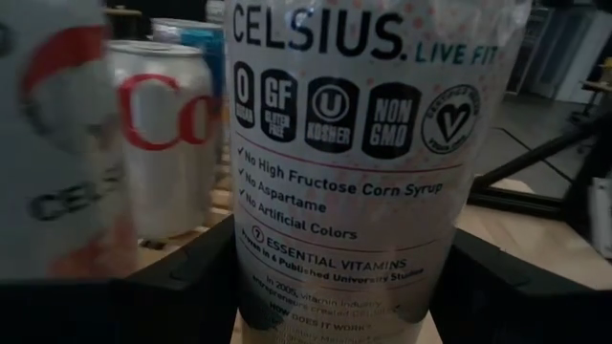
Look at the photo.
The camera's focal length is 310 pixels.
the depth at the surface at (510, 321), in mm? A rough figure will do. Don't use digits.

Sixty-one millimetres.

What's farther from the viewpoint: the surface at (133, 222) or the surface at (585, 122)?

The surface at (585, 122).

the surface at (80, 194) vs the surface at (425, 171), which is further away

The surface at (80, 194).

